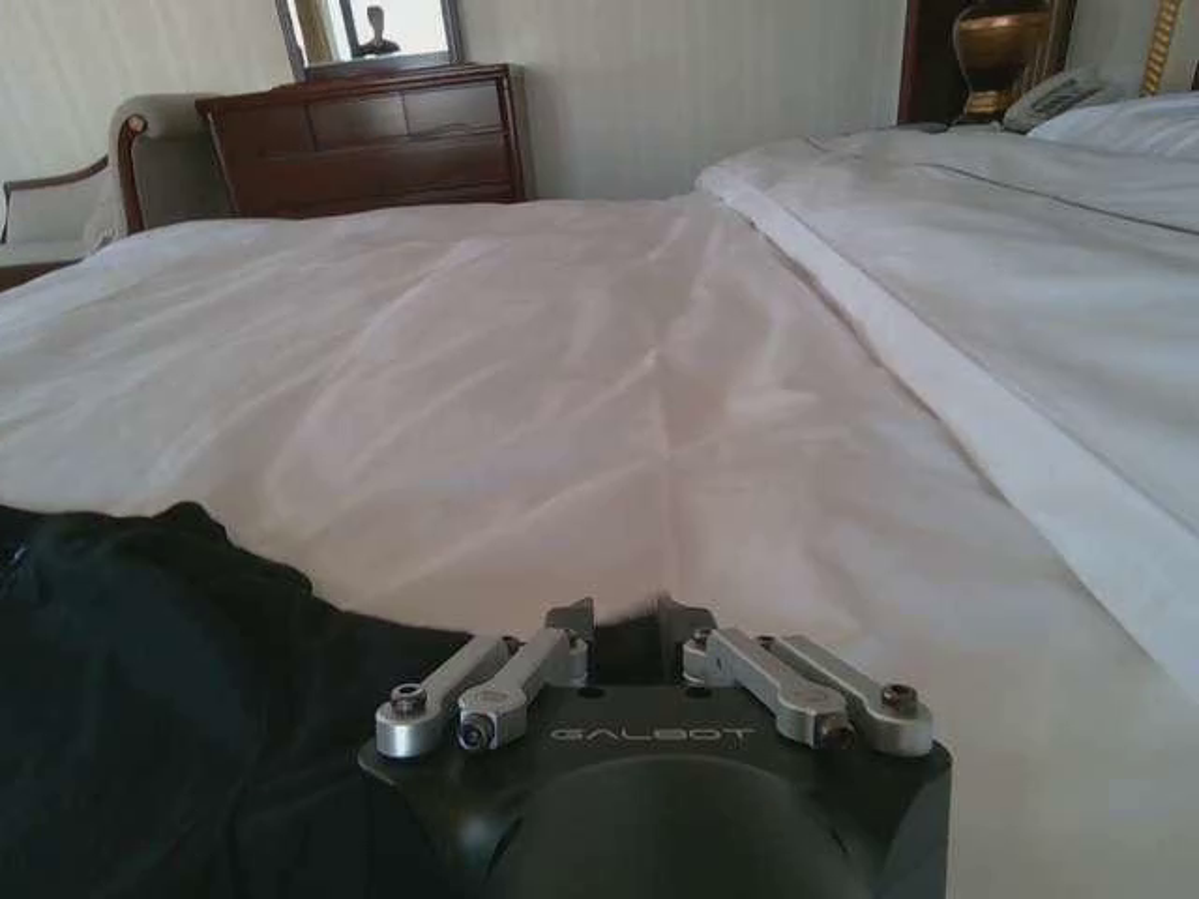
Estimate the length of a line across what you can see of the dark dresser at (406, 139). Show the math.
Physical size: about 112.2 cm
Endpoints: (217, 153), (518, 131)
Apparent size = sqrt((518 - 217)^2 + (153 - 131)^2) = 302 px
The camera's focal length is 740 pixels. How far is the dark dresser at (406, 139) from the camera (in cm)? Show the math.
Distance = focal length * physical size / apparent size = 740 * 112.2 / 302 = 274.9 cm
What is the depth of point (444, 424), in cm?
47.3
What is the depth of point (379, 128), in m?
2.66
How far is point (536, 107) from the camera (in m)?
3.04
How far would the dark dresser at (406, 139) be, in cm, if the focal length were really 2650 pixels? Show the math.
Distance = focal length * physical size / apparent size = 2650 * 112.2 / 302 = 984.5 cm
